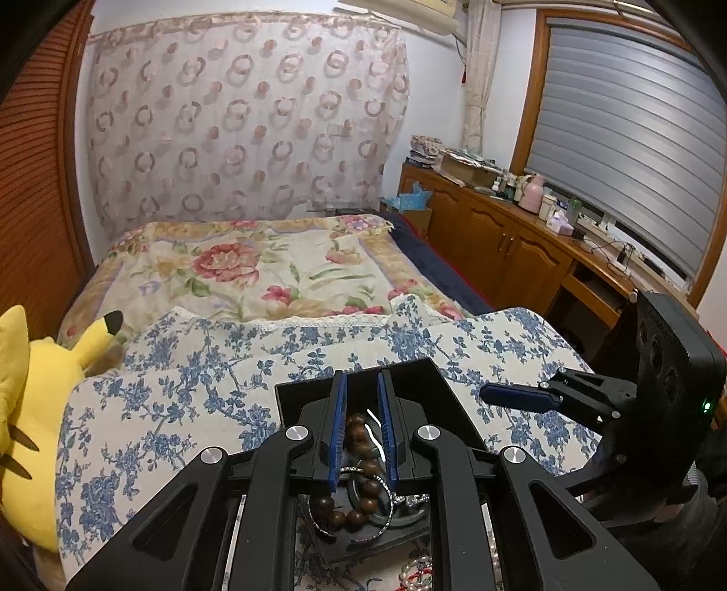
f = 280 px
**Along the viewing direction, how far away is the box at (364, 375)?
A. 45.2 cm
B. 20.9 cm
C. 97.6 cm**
B

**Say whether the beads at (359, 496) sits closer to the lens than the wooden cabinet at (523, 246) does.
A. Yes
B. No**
A

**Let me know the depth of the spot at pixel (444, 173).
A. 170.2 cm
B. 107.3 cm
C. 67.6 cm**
A

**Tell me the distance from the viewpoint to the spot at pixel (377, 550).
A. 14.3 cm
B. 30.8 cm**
A

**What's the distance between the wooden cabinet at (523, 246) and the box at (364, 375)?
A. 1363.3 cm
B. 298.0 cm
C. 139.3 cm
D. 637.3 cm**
C

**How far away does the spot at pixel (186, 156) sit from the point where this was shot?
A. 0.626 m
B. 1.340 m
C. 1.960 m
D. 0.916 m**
B

